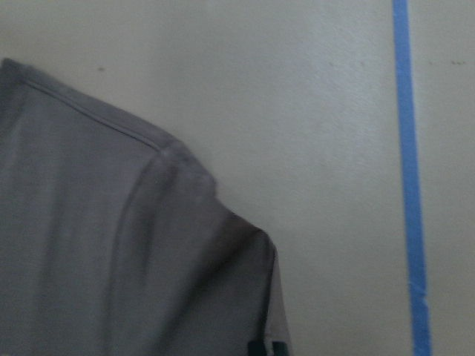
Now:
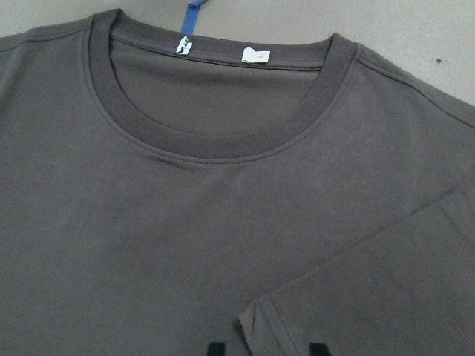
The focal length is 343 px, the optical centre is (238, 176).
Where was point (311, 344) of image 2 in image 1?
out of view
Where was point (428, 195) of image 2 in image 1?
[75, 203]
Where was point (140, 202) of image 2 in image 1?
out of view
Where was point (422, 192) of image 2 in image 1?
[71, 201]
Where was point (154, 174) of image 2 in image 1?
out of view
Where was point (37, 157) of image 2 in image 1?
out of view
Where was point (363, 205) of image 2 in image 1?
[20, 221]
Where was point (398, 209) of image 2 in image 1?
[48, 220]
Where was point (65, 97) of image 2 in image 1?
out of view
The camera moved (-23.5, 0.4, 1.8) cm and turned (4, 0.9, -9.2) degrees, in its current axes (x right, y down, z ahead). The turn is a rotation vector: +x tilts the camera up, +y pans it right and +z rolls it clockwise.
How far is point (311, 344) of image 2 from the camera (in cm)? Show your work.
In image 1: out of view, so can't triangulate
Depth: about 18.8 cm
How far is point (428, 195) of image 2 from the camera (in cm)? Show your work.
In image 1: (75, 203)
Lens distortion: small
Without the rotation = (75, 203) rotated by (-4, -0.9, 9.2) degrees = (63, 200)
Shift in x = 63 - 428 = -365 px
Pixels from centre = 63 - 238 = -175 px
Depth = (focal length * move right - pixels from centre * move ahead) / shift = (343 * (-23.5) - (-175) * 1.8) / (-365) = (-8060.5 - (-315)) / (-365) = -7745.5 / (-365) = 21.2 cm
